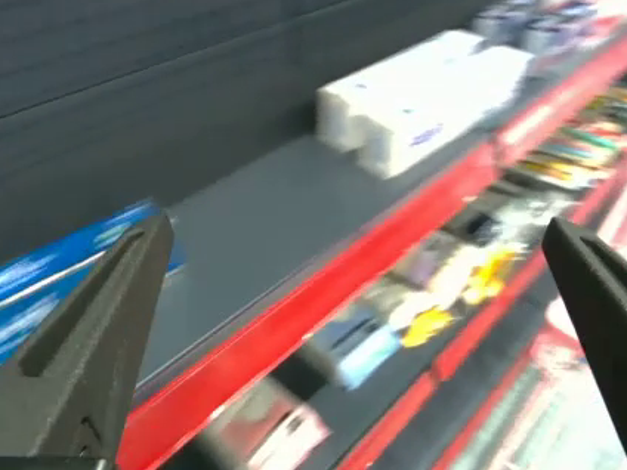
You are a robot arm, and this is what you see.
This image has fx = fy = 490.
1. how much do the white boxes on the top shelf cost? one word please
unknown
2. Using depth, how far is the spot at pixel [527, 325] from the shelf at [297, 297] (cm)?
112.9 cm.
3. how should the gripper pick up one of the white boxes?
gently grip it across its narrow sides
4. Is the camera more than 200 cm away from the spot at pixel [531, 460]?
Nope.
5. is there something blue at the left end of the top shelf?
yes, there's a blue item with some white on it at the left.
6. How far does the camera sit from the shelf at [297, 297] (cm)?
34.2 cm.
